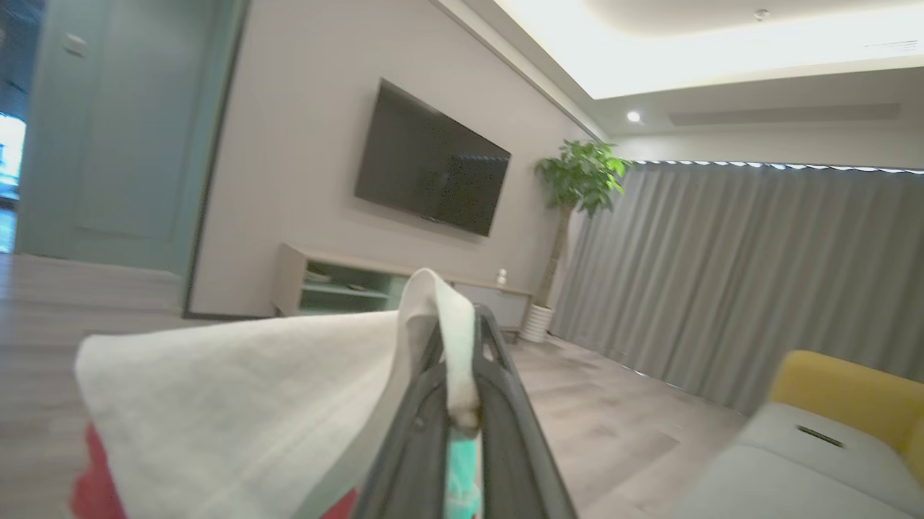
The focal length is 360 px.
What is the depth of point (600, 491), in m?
1.29
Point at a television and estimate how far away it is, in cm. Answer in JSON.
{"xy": [429, 169], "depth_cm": 247.5}
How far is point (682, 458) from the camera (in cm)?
173.6
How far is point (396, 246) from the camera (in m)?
2.54
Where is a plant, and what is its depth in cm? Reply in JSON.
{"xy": [580, 180], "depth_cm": 322.4}
